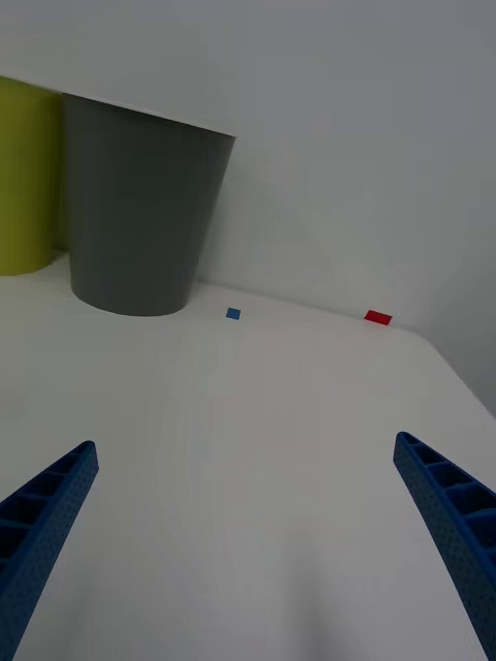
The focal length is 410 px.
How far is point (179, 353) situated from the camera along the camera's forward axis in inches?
17.64

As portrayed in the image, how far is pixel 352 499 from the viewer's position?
0.309m

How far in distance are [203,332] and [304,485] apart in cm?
25.3

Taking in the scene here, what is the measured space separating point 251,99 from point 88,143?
0.262m

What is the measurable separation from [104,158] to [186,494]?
1.089 feet

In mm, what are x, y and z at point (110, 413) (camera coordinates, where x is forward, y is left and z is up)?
(332, 110, -66)

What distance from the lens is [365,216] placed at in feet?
2.064

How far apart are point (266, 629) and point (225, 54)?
62.1 centimetres

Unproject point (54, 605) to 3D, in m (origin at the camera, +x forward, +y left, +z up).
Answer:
(0.196, 0.093, -0.133)

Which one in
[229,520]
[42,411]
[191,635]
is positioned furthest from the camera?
[42,411]

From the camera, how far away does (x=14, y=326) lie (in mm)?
417

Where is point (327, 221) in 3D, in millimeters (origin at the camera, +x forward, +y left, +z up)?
(635, -130, 175)

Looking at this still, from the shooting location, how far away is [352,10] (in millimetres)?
509

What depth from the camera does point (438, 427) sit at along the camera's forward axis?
1.433 ft

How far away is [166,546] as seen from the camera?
238 millimetres

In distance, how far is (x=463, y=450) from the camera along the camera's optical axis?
0.406 meters

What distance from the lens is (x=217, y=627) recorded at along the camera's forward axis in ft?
0.673

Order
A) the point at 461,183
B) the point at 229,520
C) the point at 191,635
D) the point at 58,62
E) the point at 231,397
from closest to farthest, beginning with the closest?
the point at 191,635
the point at 229,520
the point at 231,397
the point at 58,62
the point at 461,183

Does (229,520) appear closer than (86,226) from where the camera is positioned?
Yes

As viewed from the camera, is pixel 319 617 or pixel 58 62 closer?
pixel 319 617

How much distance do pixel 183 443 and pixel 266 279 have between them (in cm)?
41.4

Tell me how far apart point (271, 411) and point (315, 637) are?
0.650 ft

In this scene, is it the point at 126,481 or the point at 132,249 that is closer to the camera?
the point at 126,481
